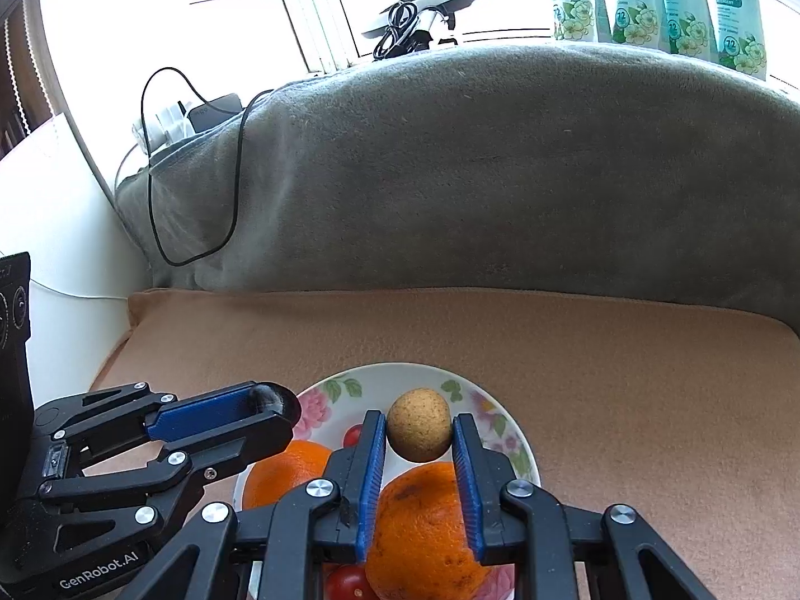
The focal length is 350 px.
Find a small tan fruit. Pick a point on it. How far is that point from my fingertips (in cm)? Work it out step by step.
Where the fingertips would meet: at (417, 430), depth ≈ 12.9 cm
Small tan fruit: at (418, 425), depth ≈ 11.3 cm
Ahead = object depth - fingertip depth = 11.3 - 12.9 = -1.6 cm
Right of the fingertips ≈ 0.0 cm
Down from the fingertips ≈ -0.7 cm
Total distance = sqrt(ahead^2 + right^2 + down^2) = sqrt((-1.6)^2 + 0.0^2 + (-0.7)^2) = 1.7 cm
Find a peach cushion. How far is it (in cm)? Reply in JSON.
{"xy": [663, 430], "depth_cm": 16.7}
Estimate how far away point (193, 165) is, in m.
0.24
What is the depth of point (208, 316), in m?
0.38
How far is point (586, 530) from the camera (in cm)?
6.5
